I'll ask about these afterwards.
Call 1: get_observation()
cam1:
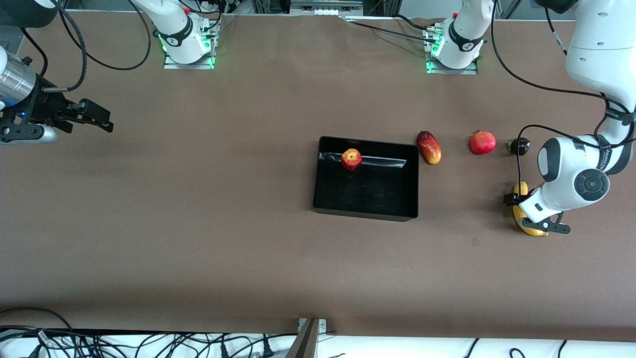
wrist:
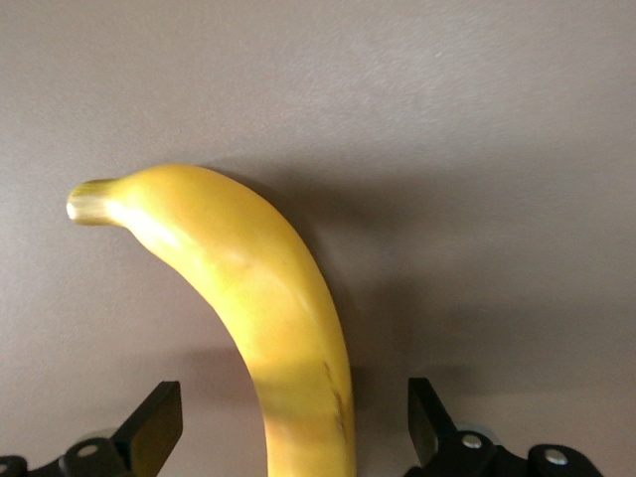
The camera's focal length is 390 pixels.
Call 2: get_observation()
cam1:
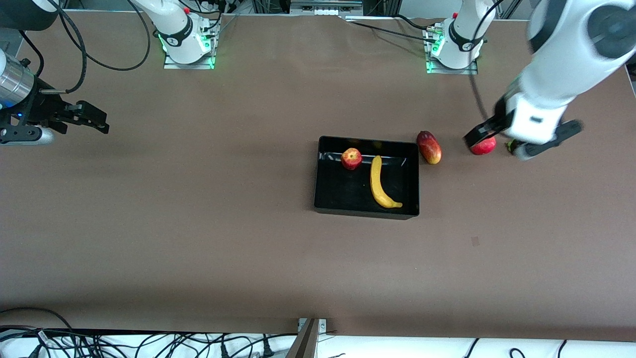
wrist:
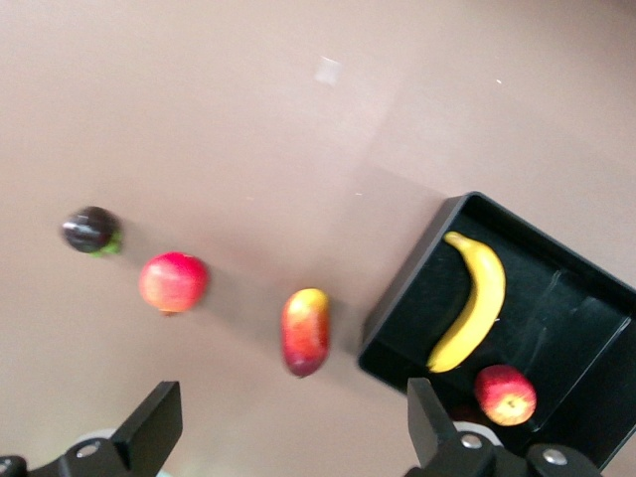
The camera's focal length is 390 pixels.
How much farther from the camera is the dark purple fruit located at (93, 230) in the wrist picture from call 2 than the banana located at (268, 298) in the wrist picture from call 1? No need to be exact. 37 cm
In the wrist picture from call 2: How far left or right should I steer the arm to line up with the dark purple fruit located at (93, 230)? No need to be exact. 28 cm to the left
